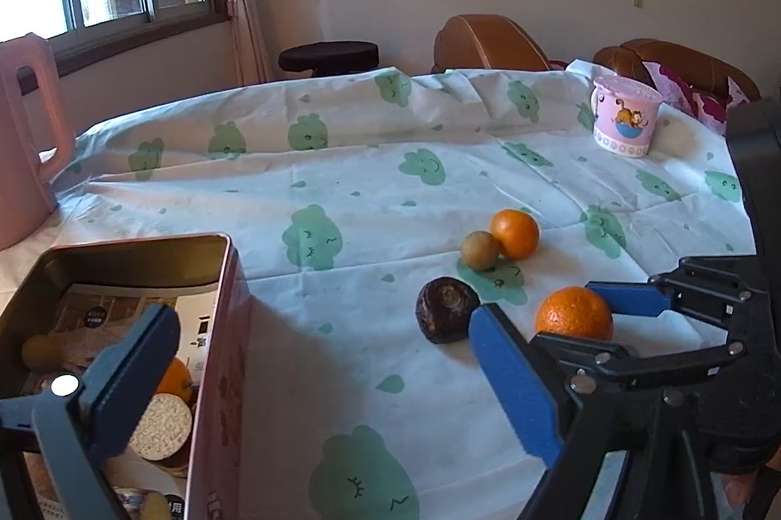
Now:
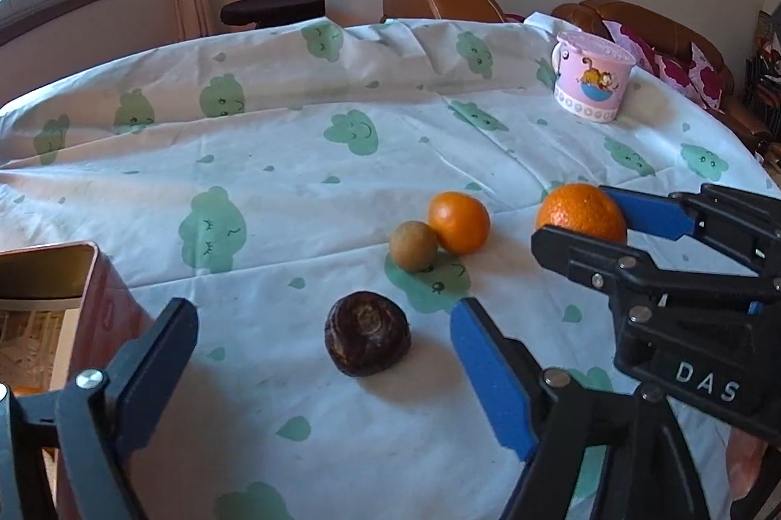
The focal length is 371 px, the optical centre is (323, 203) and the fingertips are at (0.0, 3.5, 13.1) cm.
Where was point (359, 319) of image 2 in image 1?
[443, 296]
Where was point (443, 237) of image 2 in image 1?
[503, 243]
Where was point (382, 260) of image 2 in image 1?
[455, 263]
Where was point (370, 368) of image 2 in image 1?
[452, 335]
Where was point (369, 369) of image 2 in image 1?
[451, 336]
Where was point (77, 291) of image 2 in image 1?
[192, 280]
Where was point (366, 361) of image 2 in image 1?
[449, 328]
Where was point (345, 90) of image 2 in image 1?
[414, 131]
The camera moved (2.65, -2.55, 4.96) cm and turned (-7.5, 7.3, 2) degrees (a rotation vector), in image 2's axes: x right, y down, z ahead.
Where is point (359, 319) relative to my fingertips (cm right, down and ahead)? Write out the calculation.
Same point in image 1: (443, 296)
Lens distortion: small
Without the rotation = (443, 296) rotated by (7.5, -7.3, -2) degrees = (393, 240)
Parallax in y = 240 − 319 = -79 px
Pixels from centre = 240 − 203 = 37 px
Depth = (focal length × move down − pixels from centre × move ahead) ÷ parallax = (371 × (-2.55) − 37 × 4.96) ÷ (-79) = (-946.05 − 183.52) ÷ (-79) = -1129.57 ÷ (-79) = 14.3 cm
Right of the camera = (x − centre x) × depth ÷ focal length = (359 − 323) × 14.3 ÷ 371 = 1.4 cm
Down from the camera = (y − centre y) × depth ÷ focal length = (319 − 203) × 14.3 ÷ 371 = 4.5 cm
Offset = (right, down, depth) − fingertips = (1.4, 4.5, 14.3) − (0.0, 3.5, 13.1) = (1.4, 1.0, 1.2) cm
Is that point where the fingertips would close? maybe
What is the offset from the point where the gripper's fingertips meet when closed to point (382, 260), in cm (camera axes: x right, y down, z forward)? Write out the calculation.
Same point in image 1: (455, 263)
Lens distortion: small
Without the rotation = (455, 263) rotated by (7.5, -7.3, -2) degrees = (404, 209)
Parallax in y = 209 − 260 = -51 px
Pixels from centre = 209 − 203 = 6 px
Depth = (focal length × move down − pixels from centre × move ahead) ÷ parallax = (371 × (-2.55) − 6 × 4.96) ÷ (-51) = (-946.05 − 29.76) ÷ (-51) = -975.81 ÷ (-51) = 19.1 cm
Right of the camera = (x − centre x) × depth ÷ focal length = (382 − 323) × 19.1 ÷ 371 = 3.0 cm
Down from the camera = (y − centre y) × depth ÷ focal length = (260 − 203) × 19.1 ÷ 371 = 2.9 cm
Offset = (right, down, depth) − fingertips = (3.0, 2.9, 19.1) − (0.0, 3.5, 13.1) = (3.0, -0.6, 6.0) cm
Is that point where the fingertips would close? no
